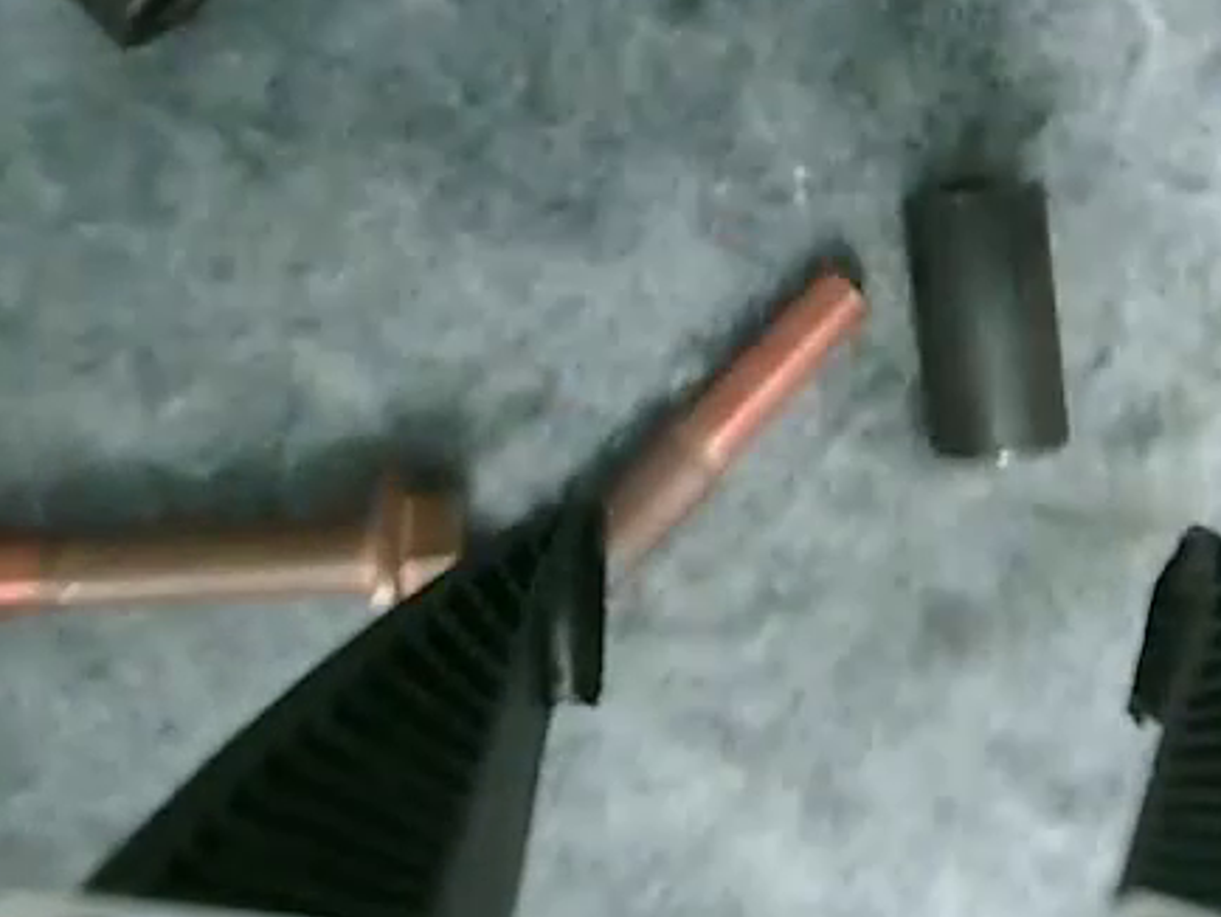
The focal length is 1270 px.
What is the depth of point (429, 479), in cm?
16.1
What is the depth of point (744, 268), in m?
0.17
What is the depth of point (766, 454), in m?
0.17
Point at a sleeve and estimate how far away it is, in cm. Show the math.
Location: (986, 316)
Edges: (970, 177), (998, 459)
Size in pixels = √((998 − 970)² + (459 − 177)²) = 283 px
True size ≈ 3.6 cm
Depth = focal length × true size ÷ size in pixels = 1270 × 3.6 ÷ 283 = 16.2 cm
